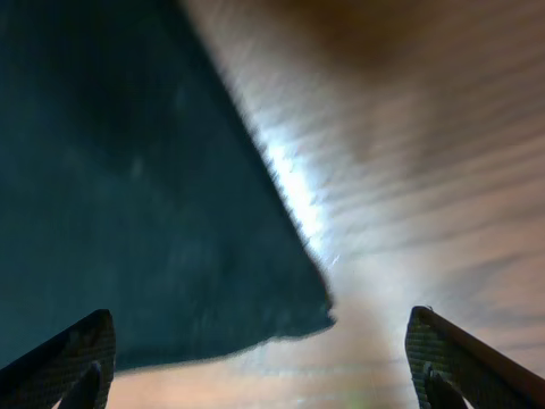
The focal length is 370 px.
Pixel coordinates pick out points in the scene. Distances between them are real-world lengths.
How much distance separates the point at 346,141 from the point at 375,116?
1.1 cm

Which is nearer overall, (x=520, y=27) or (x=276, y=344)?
(x=520, y=27)

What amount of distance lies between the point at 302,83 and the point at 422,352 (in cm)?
7.5

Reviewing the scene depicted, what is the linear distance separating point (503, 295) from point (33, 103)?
0.179m

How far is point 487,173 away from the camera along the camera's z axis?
0.382 ft

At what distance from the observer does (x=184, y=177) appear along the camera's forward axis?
0.120m

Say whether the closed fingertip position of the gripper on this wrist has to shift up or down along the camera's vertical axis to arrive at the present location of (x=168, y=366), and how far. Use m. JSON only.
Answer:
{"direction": "down", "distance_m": 0.045}

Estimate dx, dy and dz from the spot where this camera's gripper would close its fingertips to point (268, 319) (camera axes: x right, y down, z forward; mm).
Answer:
(2, 15, 63)

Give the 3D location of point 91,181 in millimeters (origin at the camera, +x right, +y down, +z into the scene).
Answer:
(-61, -8, 122)

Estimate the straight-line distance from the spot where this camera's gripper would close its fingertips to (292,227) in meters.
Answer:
0.045

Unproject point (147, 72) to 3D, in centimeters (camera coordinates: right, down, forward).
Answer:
(-3.5, -3.7, 10.2)

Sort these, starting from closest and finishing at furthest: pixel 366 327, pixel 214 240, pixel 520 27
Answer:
1. pixel 520 27
2. pixel 214 240
3. pixel 366 327

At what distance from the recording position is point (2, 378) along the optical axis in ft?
0.195

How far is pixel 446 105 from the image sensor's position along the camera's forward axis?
0.105 meters

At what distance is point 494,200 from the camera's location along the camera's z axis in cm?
12.2

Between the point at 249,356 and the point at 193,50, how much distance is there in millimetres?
135

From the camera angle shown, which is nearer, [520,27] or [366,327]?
[520,27]

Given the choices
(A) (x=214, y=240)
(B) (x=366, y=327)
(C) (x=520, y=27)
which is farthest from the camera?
(B) (x=366, y=327)

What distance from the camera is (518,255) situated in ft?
0.439

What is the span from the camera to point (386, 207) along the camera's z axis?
0.125 meters

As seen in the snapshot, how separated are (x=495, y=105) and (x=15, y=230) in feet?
0.547

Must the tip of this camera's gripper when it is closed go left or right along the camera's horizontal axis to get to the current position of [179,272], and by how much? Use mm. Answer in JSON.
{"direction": "left", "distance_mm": 32}

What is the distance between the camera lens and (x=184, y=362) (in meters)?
0.177

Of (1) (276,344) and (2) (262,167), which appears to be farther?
(1) (276,344)

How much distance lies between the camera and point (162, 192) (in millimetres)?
124

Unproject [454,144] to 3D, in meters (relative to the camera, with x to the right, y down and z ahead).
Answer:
(0.054, -0.018, 0.112)
